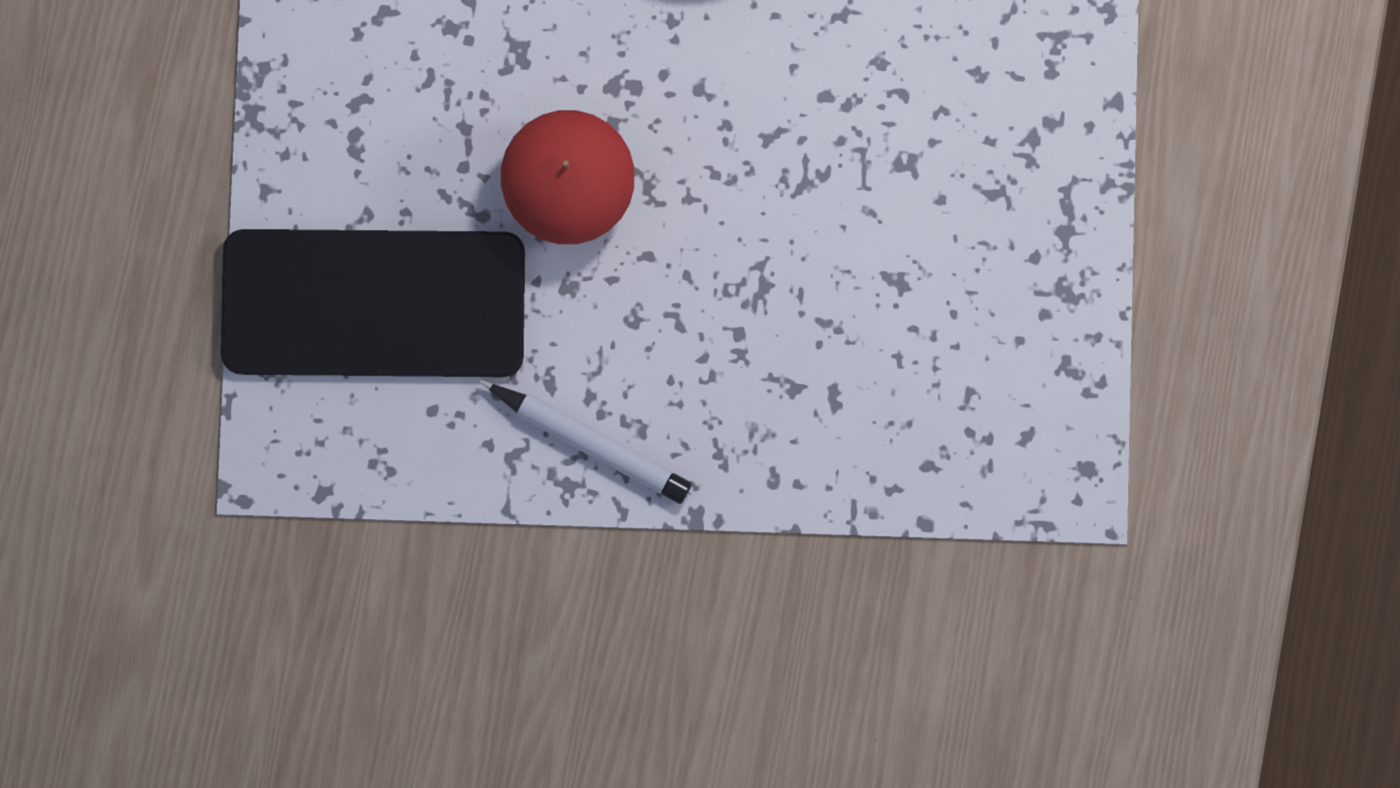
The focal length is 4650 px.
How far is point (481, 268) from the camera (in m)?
2.259
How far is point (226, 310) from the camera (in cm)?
225.5
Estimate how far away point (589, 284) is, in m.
2.266
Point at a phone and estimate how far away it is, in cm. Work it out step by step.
Position in the image: (373, 303)
Edge pixels: (222, 301), (524, 304)
Span in the image = sqrt((524 - 222)^2 + (304 - 301)^2) = 302 px
Actual span: about 14.7 cm
Depth = focal length * actual span / span in the image = 4650 * 14.7 / 302 = 226.3 cm
